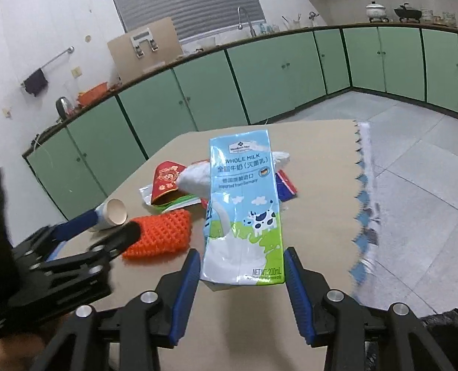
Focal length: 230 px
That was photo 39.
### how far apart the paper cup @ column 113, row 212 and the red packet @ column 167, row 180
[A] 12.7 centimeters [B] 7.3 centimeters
[A]

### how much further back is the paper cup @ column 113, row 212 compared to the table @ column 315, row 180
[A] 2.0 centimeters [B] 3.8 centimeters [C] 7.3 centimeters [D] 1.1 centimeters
[C]

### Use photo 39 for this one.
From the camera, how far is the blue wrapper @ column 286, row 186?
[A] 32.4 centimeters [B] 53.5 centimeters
[A]

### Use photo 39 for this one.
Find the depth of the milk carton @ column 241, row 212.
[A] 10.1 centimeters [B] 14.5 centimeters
[B]

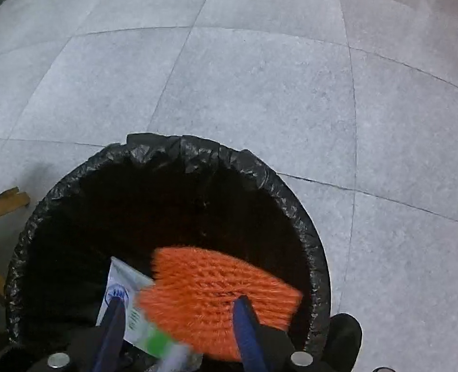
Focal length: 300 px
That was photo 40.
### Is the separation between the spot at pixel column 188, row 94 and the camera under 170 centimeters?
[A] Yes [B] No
[A]

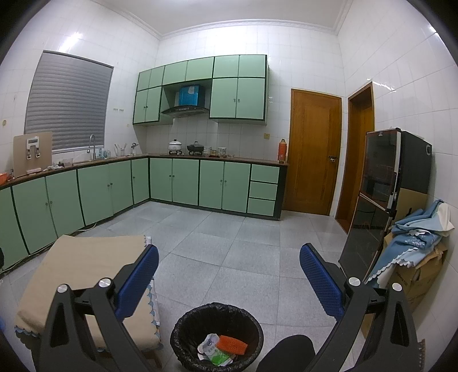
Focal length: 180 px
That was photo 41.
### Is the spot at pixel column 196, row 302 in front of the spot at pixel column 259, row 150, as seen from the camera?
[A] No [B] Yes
[B]

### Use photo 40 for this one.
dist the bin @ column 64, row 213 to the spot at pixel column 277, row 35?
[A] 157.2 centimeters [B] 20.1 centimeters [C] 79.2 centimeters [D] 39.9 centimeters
[C]

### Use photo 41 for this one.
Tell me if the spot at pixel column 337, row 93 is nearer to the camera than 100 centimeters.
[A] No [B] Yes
[A]

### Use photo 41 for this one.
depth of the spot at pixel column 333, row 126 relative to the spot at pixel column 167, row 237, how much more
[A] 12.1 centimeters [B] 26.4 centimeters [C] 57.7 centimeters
[C]

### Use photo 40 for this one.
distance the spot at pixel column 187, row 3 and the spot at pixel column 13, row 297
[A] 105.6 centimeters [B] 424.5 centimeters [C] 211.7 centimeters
[A]

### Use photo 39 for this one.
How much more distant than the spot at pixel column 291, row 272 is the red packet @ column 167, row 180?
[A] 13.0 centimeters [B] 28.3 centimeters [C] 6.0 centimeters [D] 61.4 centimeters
[B]

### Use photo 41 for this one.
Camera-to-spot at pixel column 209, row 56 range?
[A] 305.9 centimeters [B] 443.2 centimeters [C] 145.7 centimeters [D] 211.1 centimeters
[D]

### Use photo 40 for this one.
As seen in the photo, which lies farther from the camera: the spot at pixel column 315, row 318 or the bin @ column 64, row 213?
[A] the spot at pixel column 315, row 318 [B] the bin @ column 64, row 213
[B]

